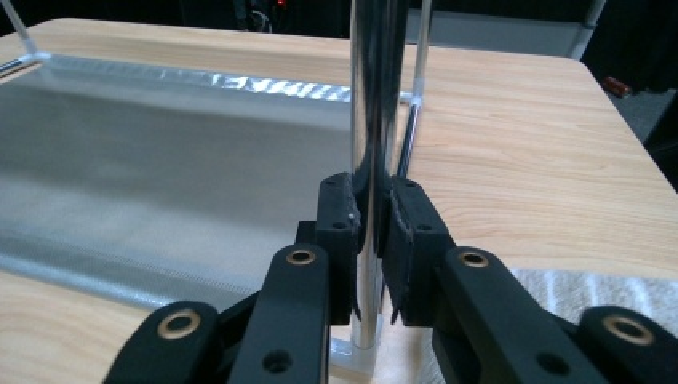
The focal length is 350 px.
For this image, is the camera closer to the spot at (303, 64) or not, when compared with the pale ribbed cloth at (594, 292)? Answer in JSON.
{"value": false}
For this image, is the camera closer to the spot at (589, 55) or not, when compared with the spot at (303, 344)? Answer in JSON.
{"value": false}
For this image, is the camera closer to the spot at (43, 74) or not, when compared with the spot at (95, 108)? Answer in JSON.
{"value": false}
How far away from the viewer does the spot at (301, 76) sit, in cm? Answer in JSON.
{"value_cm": 40.2}
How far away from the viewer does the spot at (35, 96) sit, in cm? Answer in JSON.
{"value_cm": 36.6}
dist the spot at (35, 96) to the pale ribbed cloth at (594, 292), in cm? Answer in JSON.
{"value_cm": 51.6}
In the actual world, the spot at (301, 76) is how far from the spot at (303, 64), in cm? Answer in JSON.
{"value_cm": 3.2}
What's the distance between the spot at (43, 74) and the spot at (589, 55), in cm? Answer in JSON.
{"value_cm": 207.9}
